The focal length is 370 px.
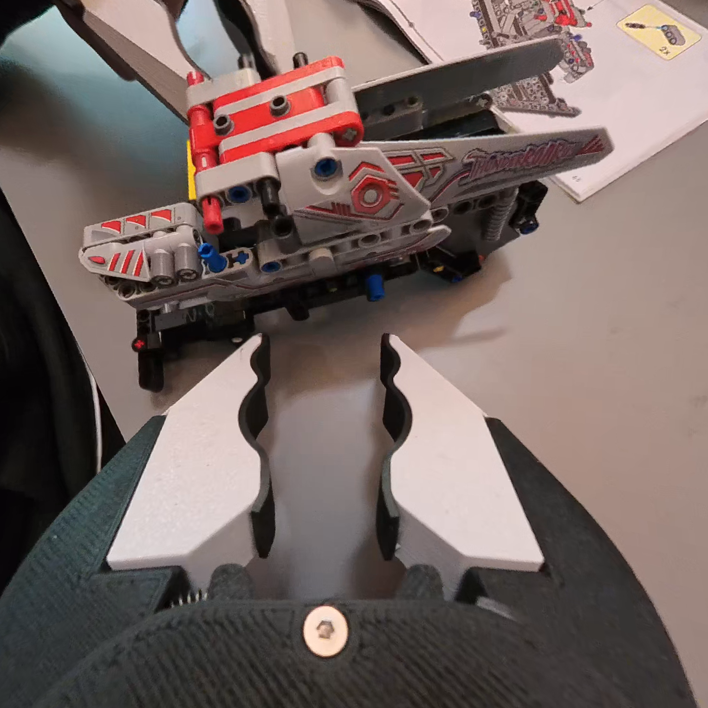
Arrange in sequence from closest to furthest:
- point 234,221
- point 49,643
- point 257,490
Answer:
1. point 49,643
2. point 257,490
3. point 234,221

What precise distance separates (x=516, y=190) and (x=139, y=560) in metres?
0.15

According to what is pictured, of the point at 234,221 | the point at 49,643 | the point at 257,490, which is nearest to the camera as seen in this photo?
the point at 49,643

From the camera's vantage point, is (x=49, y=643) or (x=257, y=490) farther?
(x=257, y=490)

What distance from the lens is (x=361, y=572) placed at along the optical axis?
146 mm

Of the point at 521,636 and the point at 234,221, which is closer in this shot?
the point at 521,636

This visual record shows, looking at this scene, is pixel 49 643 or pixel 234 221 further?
pixel 234 221

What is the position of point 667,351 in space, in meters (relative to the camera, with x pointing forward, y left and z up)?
(0.173, -0.134, 0.000)

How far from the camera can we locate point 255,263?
11.7 cm

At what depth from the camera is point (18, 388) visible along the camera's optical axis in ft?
0.58

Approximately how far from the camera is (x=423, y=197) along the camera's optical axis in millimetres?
113

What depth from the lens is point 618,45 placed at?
0.758 feet

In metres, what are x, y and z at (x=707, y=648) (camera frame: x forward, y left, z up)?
(0.137, -0.123, -0.104)

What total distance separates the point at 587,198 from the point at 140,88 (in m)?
0.27

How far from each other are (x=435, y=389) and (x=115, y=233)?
0.11 metres

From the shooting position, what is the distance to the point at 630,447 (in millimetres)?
160

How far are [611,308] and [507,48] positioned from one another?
0.390 ft

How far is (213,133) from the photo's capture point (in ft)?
0.34

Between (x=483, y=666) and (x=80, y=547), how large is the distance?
64 millimetres

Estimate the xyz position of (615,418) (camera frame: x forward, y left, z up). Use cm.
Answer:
(16.4, -10.7, -2.8)

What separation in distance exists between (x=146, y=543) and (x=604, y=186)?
0.792 feet

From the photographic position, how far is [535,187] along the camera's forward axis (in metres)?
0.14

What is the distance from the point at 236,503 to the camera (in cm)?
6.8
